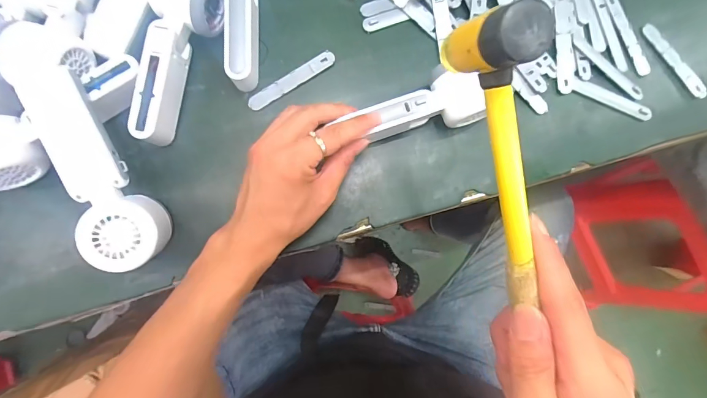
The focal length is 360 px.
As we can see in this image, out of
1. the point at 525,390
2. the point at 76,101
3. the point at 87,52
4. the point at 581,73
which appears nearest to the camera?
the point at 525,390

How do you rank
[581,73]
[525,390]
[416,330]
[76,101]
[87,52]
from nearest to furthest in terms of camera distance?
[525,390] < [76,101] < [87,52] < [581,73] < [416,330]

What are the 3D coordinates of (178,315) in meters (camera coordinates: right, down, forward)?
(-0.135, 0.090, 0.278)

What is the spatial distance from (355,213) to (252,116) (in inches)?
5.62

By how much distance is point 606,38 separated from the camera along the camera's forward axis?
1.242 feet

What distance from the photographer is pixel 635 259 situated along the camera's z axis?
1.122m

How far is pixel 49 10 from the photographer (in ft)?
0.998

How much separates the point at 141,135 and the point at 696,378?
156.6 centimetres

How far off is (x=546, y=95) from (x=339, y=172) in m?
0.232

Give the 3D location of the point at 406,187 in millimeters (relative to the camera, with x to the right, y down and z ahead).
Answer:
(53, -11, 358)

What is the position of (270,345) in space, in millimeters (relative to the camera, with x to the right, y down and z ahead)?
(-109, 192, 473)

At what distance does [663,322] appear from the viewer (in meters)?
1.092

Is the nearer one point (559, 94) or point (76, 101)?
point (76, 101)

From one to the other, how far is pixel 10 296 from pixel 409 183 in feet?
1.367

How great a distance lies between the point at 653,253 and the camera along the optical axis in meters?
1.089

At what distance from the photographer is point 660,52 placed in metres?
0.382

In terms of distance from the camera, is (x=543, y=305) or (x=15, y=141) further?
(x=15, y=141)

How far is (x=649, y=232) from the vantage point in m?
1.050

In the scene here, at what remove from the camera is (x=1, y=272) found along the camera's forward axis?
35.1 cm

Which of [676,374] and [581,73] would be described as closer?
[581,73]

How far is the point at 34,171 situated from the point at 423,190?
0.356 m

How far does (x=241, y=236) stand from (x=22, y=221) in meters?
0.262

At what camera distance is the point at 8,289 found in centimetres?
36.1
